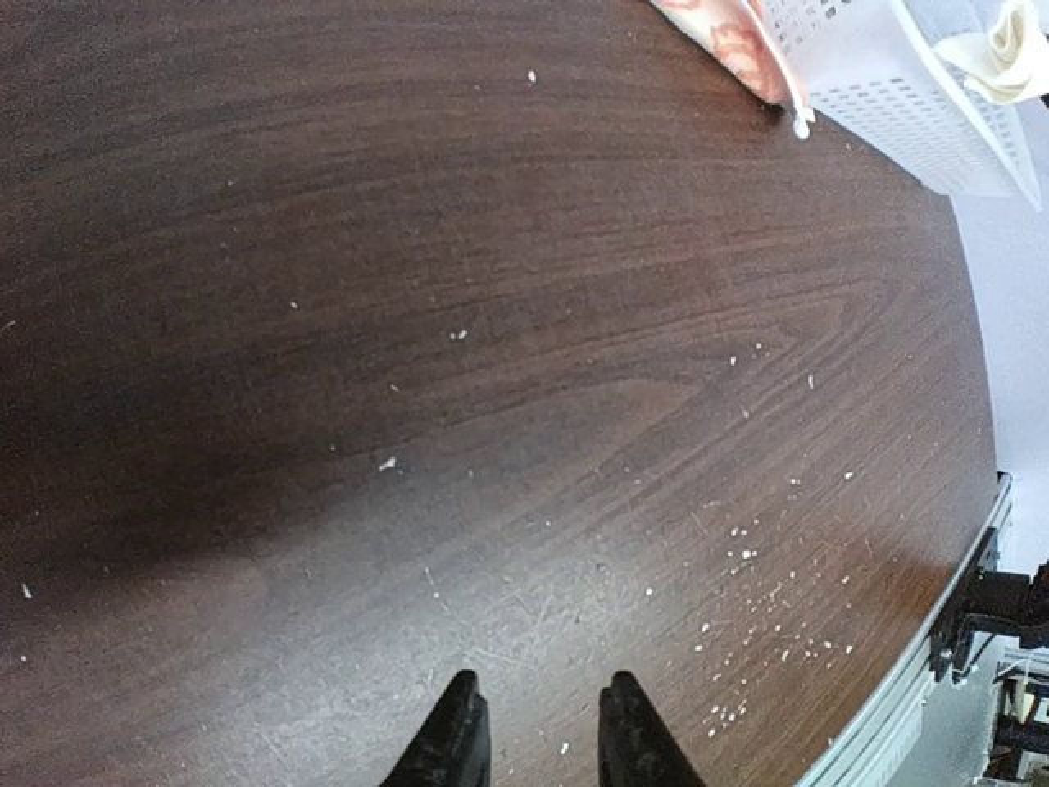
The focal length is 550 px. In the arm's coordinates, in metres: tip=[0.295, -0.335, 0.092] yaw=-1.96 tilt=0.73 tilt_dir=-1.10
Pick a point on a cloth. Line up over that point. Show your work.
Cloth: at (730, 28)
Spot straight below the gripper: (412, 600)
Error right in the image ≈ 0.144 m
Error up in the image ≈ 0.272 m
Image right, in the arm's axes = (cos(yaw), sin(yaw)) = (cos(-1.96), sin(-1.96)) = (-0.379, -0.925)
Image up, in the arm's axes = (-sin(yaw), cos(yaw)) = (0.925, -0.379)
Move = error right * image right + error up * image up = 0.144 * (-0.379, -0.925) + 0.272 * (0.925, -0.379) = (0.197, -0.236) m
Target = tip + move = (0.295, -0.335) + (0.197, -0.236) = (0.492, -0.571) m
Distance to move = sqrt(0.197^2 + (-0.236)^2) = 0.307 m
Lined up already (within 0.02 m)? 0.307 >= 0.02, so no
